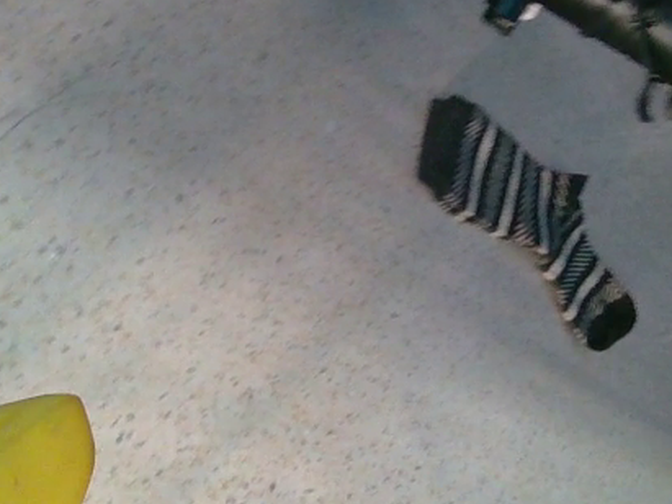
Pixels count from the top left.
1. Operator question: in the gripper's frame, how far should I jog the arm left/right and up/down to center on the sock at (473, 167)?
0.068 metres right and 0.138 metres down
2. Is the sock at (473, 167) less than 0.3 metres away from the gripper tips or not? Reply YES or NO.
NO
